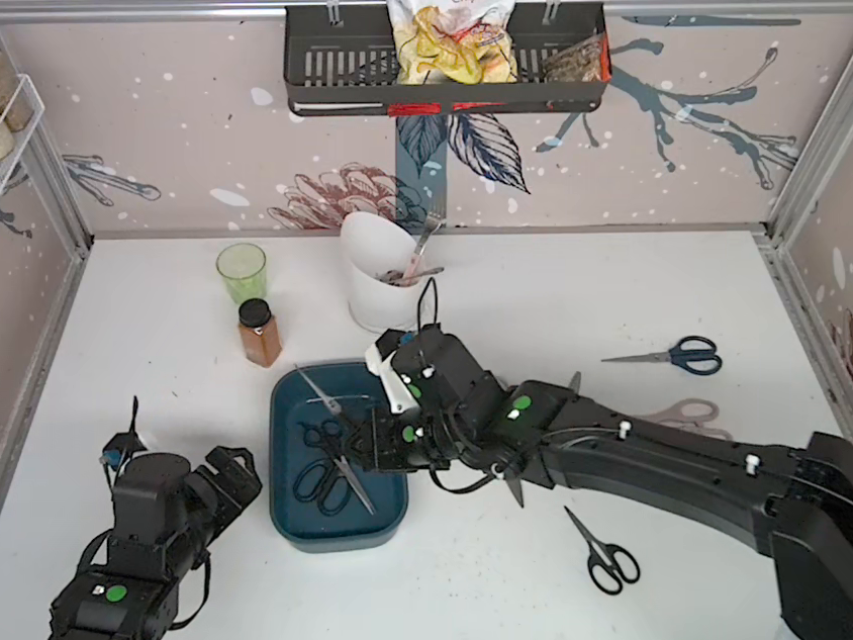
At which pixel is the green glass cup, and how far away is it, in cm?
(245, 268), 110.7 cm
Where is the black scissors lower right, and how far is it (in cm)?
(610, 565), 87.0 cm
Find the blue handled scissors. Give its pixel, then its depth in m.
(698, 354), 1.070 m
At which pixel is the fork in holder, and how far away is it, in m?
(413, 274), 1.056 m
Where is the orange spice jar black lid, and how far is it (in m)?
(262, 342), 1.028 m
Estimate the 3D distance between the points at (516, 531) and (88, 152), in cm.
85.1
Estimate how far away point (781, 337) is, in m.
1.094
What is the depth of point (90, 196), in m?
1.224
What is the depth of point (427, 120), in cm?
113.5
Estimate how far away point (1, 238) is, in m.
1.081
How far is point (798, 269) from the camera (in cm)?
123.6
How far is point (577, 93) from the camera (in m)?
0.918
